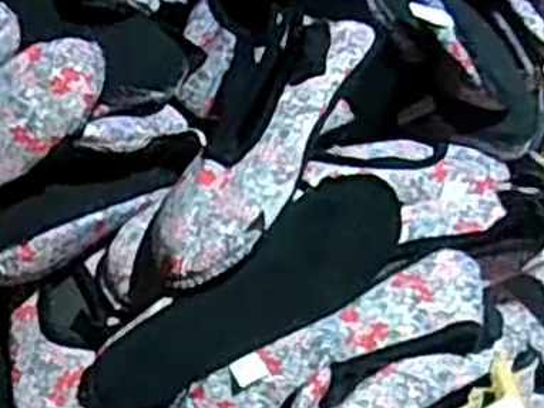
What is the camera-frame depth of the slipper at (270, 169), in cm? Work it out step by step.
Edges: (366, 25), (166, 286)
Physical span across the line of sight ≈ 24.3 cm
Span in the image = √((366 - 166)² + (286 - 25)²) = 329 px
Focal length ≈ 920 px
Distance from the camera = focal length · physical span / span in the image = 920 · 24.3 / 329 = 68.0 cm
